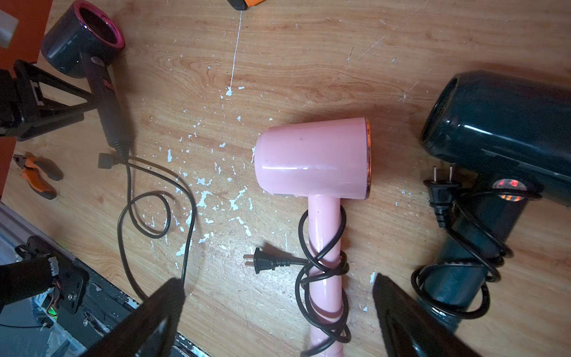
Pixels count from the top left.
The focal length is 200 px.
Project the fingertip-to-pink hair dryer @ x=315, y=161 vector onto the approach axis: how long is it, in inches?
4.2
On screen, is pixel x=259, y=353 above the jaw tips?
no
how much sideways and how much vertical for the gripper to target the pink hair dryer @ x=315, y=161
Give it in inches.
1.2 right, 0.6 up
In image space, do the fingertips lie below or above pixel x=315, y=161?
below
